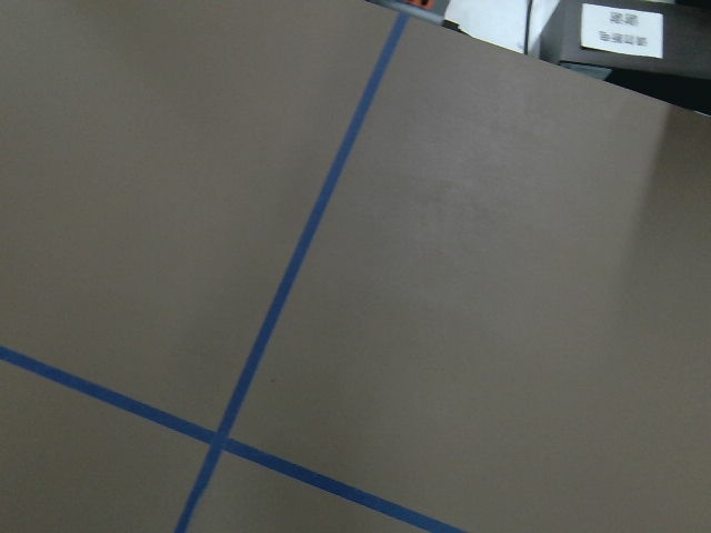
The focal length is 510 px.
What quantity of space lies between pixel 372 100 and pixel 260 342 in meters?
0.227

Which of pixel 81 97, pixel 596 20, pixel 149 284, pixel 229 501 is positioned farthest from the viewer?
pixel 596 20

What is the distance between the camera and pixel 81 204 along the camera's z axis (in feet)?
1.403

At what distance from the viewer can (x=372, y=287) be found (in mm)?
418

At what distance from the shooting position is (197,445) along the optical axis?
39.5 cm

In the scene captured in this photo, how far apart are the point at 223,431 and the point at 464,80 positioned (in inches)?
14.00

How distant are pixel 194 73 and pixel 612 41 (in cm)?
38.6

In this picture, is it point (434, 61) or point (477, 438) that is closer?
point (477, 438)

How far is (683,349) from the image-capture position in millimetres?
412

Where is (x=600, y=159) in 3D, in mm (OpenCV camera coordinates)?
(208, -90, 439)

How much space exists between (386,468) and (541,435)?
0.405ft

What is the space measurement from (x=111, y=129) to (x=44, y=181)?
0.070 metres

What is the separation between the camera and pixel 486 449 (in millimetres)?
397

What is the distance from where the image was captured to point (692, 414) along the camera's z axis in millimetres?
403

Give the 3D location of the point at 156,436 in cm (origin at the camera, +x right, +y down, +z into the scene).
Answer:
(-15.5, 13.3, 39.6)

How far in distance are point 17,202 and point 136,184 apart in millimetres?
99

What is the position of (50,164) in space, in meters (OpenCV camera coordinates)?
(-0.259, -0.085, 0.433)

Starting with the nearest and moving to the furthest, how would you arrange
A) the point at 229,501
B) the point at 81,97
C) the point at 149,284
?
the point at 229,501, the point at 149,284, the point at 81,97

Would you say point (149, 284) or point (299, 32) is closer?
point (149, 284)

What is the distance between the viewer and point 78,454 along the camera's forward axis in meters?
0.393

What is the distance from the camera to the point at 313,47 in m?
0.455

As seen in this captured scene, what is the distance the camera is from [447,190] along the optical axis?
17.06 inches

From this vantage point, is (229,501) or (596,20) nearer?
(229,501)
